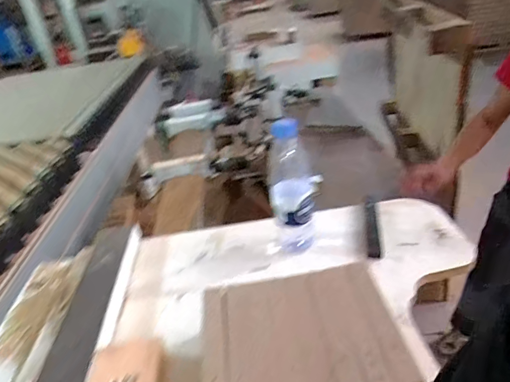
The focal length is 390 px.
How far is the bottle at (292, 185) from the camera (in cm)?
62.7
